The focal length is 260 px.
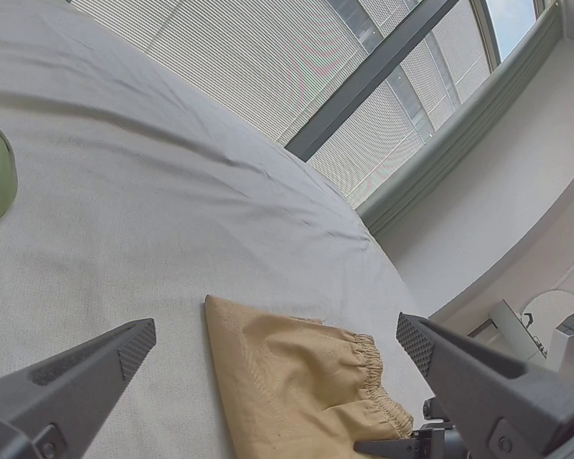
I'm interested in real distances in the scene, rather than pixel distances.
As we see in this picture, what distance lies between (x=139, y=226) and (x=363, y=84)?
1.372m

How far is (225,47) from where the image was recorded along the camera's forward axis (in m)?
0.969

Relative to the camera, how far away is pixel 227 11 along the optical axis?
2.807 ft

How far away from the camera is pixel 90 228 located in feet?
0.779

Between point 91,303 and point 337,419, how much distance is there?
297 millimetres

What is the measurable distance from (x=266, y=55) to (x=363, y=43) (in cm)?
57.4

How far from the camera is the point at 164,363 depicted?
0.216m

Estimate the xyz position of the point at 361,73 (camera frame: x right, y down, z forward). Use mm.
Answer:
(429, -858, 1258)

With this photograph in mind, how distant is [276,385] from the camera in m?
0.263

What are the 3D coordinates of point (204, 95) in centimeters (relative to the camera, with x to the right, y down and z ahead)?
(-33.6, -54.5, 93.6)

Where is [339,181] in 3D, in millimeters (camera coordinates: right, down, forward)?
(356, -318, 1715)

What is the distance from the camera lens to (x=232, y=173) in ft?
1.969

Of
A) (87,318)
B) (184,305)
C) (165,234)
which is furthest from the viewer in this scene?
(165,234)

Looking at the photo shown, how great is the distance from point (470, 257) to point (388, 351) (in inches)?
61.49

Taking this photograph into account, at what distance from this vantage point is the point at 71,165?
25.4 centimetres

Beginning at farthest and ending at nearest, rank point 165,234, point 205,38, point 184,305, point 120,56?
point 205,38 > point 120,56 > point 165,234 > point 184,305

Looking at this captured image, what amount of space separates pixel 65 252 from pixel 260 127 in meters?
1.289

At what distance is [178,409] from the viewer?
19.7 cm

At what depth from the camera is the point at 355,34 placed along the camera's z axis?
1.127m

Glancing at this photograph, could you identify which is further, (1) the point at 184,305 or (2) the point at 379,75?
(2) the point at 379,75

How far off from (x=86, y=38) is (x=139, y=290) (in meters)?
0.730

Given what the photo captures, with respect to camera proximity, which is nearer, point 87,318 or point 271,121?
point 87,318
